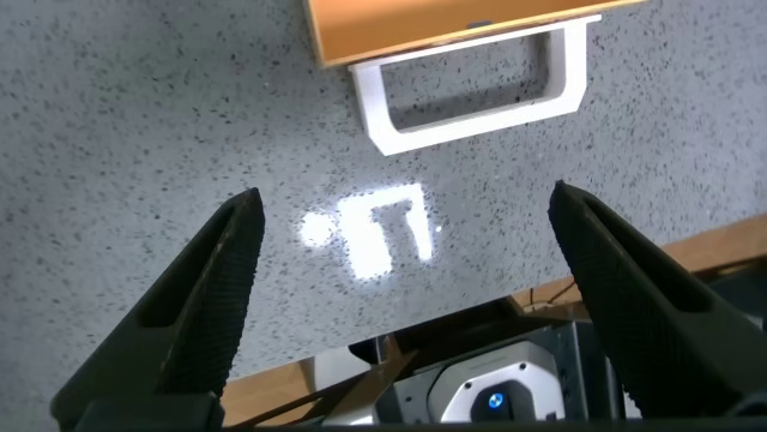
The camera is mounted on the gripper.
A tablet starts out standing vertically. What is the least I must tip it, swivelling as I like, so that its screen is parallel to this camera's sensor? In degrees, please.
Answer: 70°.
